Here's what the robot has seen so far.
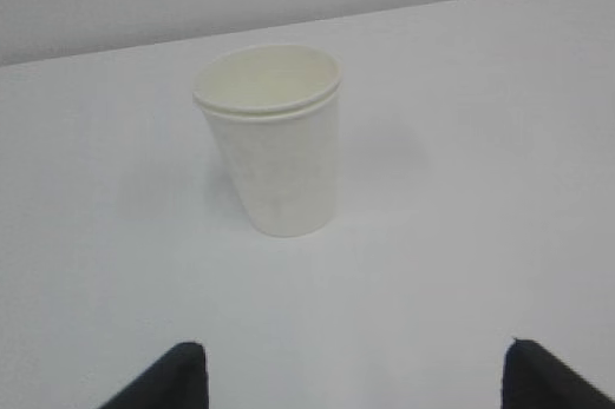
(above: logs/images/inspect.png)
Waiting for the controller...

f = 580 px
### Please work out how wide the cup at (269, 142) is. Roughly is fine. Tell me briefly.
Looks like 6 cm.

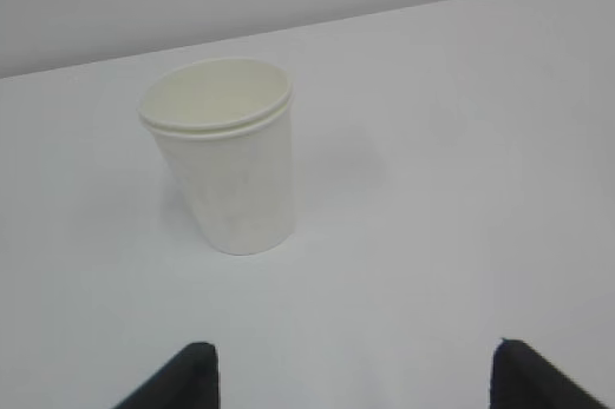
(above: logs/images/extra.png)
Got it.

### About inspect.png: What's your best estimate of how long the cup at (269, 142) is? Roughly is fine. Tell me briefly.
I'd put the cup at (269, 142) at 10 cm.

